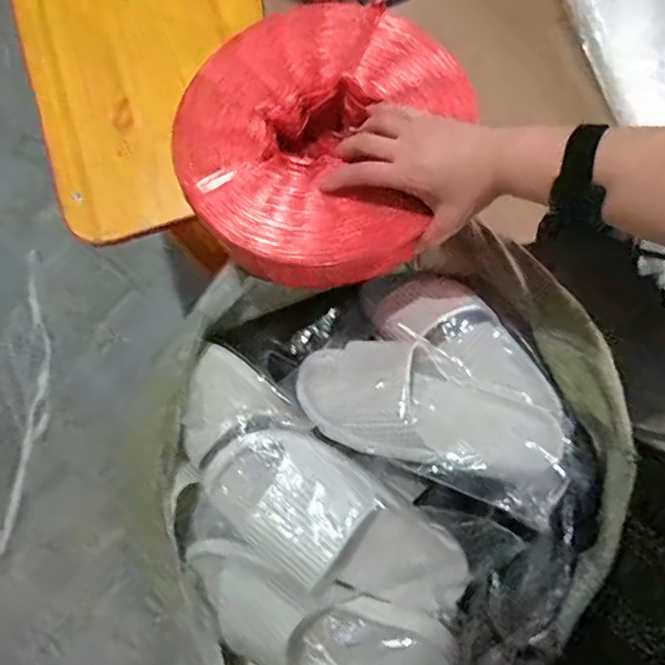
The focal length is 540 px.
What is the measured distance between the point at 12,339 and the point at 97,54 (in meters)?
0.85

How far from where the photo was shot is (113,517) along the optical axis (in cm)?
127.2

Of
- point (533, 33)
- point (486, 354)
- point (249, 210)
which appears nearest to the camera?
point (249, 210)

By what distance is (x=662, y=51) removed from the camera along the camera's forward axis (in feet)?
2.15

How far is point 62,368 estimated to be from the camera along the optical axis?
1.28 meters

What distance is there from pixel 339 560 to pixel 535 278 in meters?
0.34

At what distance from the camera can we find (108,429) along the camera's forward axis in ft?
4.28

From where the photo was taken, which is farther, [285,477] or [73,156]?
[73,156]

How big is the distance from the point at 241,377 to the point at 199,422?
65 mm

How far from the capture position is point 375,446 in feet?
1.76

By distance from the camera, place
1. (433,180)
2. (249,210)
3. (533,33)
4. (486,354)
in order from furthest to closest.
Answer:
(533,33)
(486,354)
(249,210)
(433,180)

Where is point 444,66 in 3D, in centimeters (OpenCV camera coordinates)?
(10.6, -25.2, 50.8)

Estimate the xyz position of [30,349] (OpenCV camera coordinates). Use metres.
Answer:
(-0.721, 0.039, 1.263)

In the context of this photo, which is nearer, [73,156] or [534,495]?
[534,495]

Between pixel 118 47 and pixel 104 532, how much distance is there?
1051 millimetres

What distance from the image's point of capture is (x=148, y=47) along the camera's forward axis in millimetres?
655

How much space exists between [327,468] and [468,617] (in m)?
0.20

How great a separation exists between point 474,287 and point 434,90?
0.22 meters

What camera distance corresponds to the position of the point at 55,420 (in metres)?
1.27

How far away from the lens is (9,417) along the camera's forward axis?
4.070 ft

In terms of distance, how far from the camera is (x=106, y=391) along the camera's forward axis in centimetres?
130.5

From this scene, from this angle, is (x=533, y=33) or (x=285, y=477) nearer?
(x=285, y=477)

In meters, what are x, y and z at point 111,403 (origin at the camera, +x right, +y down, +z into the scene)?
(-0.540, 0.171, 1.308)
